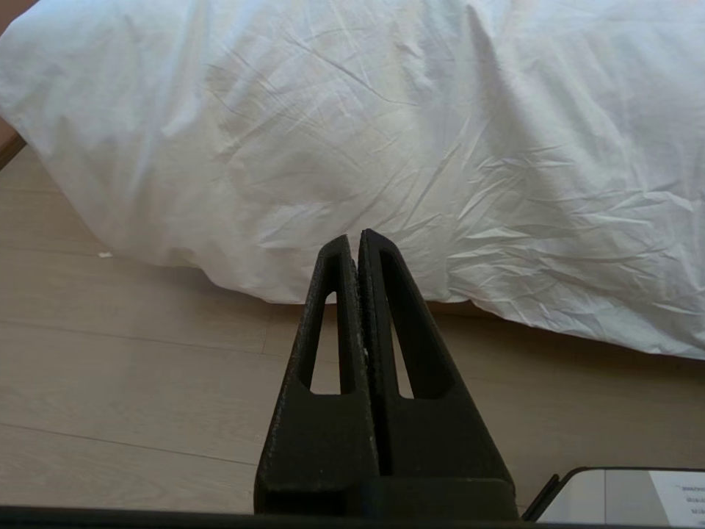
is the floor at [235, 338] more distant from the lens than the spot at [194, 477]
Yes.
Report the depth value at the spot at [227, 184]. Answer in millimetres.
Estimated at 607 millimetres.
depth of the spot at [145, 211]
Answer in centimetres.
65.2 centimetres from the camera.
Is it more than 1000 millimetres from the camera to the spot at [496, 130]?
No.
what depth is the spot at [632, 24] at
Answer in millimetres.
The depth is 483 millimetres.
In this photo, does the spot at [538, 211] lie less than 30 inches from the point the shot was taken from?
Yes.
